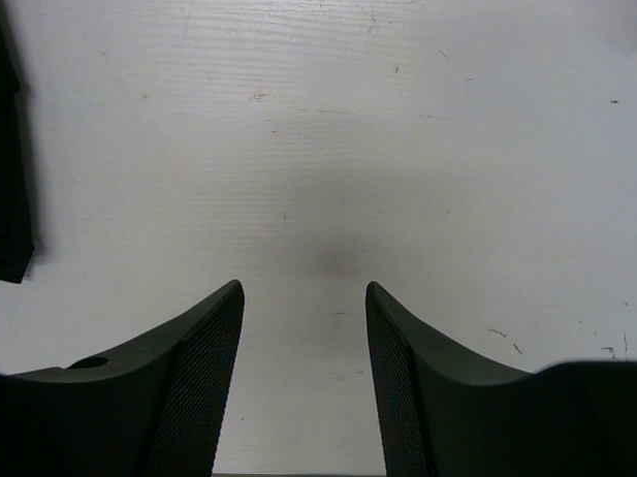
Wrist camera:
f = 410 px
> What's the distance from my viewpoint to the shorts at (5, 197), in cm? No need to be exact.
About 24 cm
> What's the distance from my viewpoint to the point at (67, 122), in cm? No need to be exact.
About 24 cm
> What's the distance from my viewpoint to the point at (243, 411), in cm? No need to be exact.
About 31 cm
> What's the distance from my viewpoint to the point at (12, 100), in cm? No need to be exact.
About 23 cm
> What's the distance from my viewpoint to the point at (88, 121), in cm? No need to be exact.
About 24 cm
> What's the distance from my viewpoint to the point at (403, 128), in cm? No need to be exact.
About 24 cm
